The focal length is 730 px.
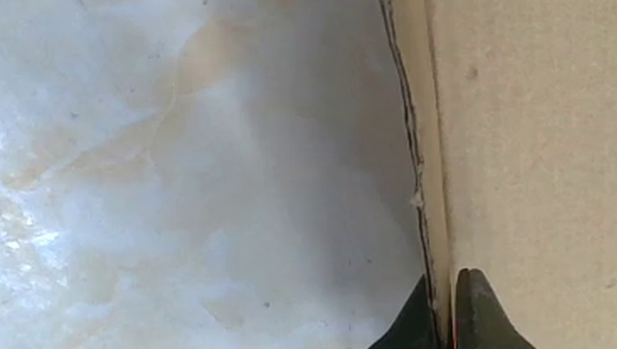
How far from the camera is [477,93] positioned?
0.139m

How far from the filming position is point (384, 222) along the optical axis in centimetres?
14.9

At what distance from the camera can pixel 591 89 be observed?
5.61 inches

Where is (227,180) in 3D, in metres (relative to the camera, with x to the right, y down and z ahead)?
(-0.014, 0.001, 0.141)

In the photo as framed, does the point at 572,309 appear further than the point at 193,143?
Yes

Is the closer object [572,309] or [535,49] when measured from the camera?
[535,49]

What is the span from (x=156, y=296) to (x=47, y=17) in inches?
2.19

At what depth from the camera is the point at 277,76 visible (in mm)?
133

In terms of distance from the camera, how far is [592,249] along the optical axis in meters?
0.162

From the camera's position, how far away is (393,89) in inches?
5.38

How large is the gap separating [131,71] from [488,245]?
80 mm

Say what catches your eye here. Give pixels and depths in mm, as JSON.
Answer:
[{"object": "paper box", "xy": [606, 76], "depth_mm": 142}]

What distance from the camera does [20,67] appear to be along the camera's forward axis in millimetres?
127

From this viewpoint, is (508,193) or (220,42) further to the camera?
(508,193)

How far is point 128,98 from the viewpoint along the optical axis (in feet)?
0.432

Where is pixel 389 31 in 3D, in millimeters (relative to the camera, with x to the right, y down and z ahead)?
(15, -26, 132)

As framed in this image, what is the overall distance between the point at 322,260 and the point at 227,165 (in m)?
0.029

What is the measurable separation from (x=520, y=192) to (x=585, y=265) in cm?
3.0
